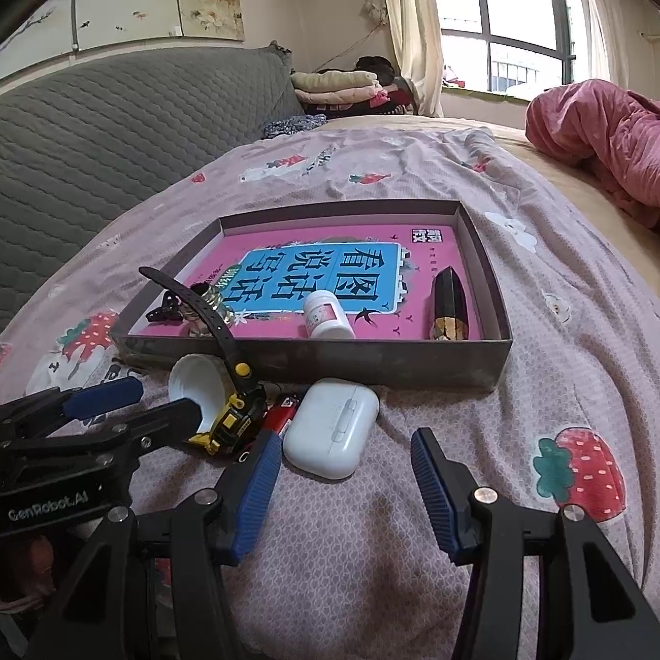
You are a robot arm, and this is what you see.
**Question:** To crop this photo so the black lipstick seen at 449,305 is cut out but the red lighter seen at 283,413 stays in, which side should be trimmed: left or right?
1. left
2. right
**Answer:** 2

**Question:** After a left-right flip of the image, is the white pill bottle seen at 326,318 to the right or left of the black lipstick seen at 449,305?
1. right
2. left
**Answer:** 1

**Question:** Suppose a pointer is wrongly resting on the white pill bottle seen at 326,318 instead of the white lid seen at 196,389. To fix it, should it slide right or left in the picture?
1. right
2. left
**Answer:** 2

